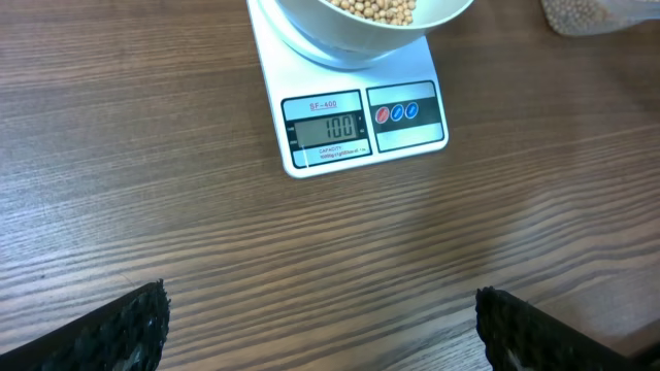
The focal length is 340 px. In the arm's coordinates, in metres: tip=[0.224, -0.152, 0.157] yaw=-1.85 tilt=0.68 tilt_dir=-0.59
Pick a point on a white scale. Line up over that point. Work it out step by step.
White scale: pixel (358, 109)
Spot straight below the gripper: (275, 269)
Offset right in the image ≈ 0.060 m
Offset up in the image ≈ 0.129 m
Image right, in the arm's axes = (cos(yaw), sin(yaw)) = (cos(-1.85), sin(-1.85)) = (-0.276, -0.961)
Image up, in the arm's axes = (-sin(yaw), cos(yaw)) = (0.961, -0.276)
Move = offset right · image right + offset up · image up = 0.060 · (-0.276, -0.961) + 0.129 · (0.961, -0.276) = (0.107, -0.093) m
Goal = tip + move = (0.224, -0.152) + (0.107, -0.093) = (0.331, -0.245) m
Length of the move = √(0.107² + (-0.093)²) = 0.142 m
Lined up before moving (within 0.02 m)? 0.142 ≥ 0.02, so no
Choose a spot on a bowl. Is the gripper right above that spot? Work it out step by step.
Bowl: pixel (352, 34)
Spot straight below the gripper: (275, 269)
Offset right in the image ≈ 0.033 m
Offset up in the image ≈ 0.149 m
Image right, in the arm's axes = (cos(yaw), sin(yaw)) = (cos(-1.85), sin(-1.85)) = (-0.276, -0.961)
Image up, in the arm's axes = (-sin(yaw), cos(yaw)) = (0.961, -0.276)
Move = offset right · image right + offset up · image up = 0.033 · (-0.276, -0.961) + 0.149 · (0.961, -0.276) = (0.134, -0.073) m
Goal = tip + move = (0.224, -0.152) + (0.134, -0.073) = (0.358, -0.225) m
Length of the move = √(0.134² + (-0.073)²) = 0.153 m
Lined up (within 0.02 m)? 0.153 ≥ 0.02, so no
